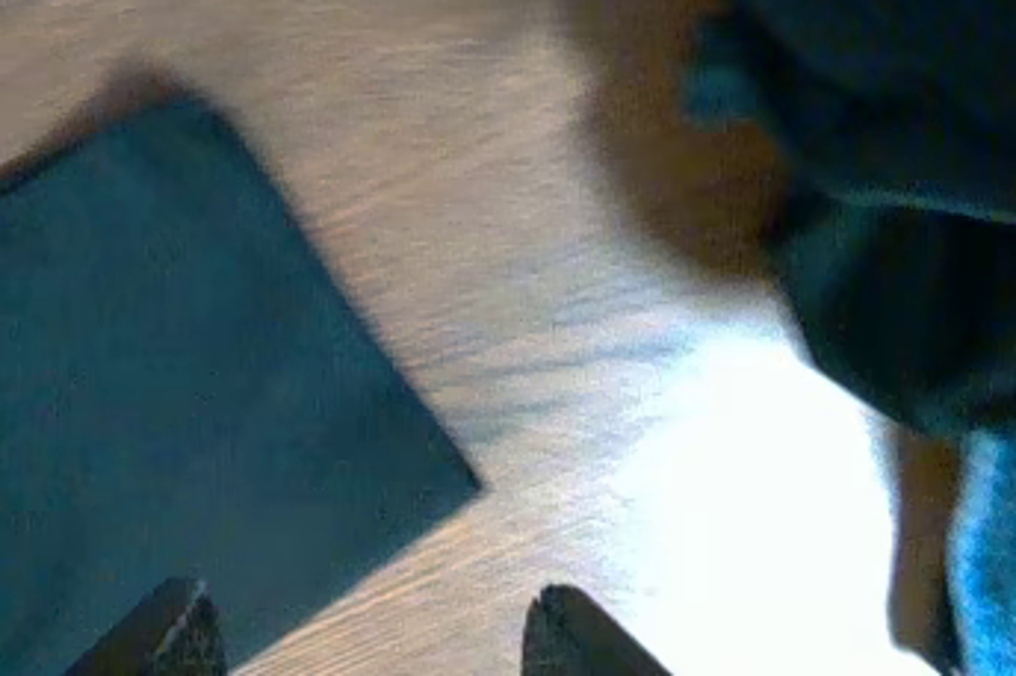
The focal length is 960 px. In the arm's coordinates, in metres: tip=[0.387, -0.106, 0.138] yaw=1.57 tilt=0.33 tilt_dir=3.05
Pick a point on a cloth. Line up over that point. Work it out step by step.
Cloth: pixel (78, 408)
Going straight down, the gripper lands at: (356, 362)
Offset right in the picture ≈ -0.069 m
Offset up in the picture ≈ -0.012 m
Picture right, in the arm's axes = (cos(yaw), sin(yaw)) = (cos(1.57), sin(1.57)) = (0.001, 1.000)
Picture up, in the arm's axes = (-sin(yaw), cos(yaw)) = (-1.000, 0.001)
Move = offset right * picture right + offset up * picture up = -0.069 * (0.001, 1.000) + (-0.012) * (-1.000, 0.001) = (0.012, -0.069) m
New position = tip + move = (0.387, -0.106) + (0.012, -0.069) = (0.399, -0.175) m
Length of the move = sqrt(0.012^2 + (-0.069)^2) = 0.070 m
Lined up before moving (within 0.02 m)? 0.070 >= 0.02, so no
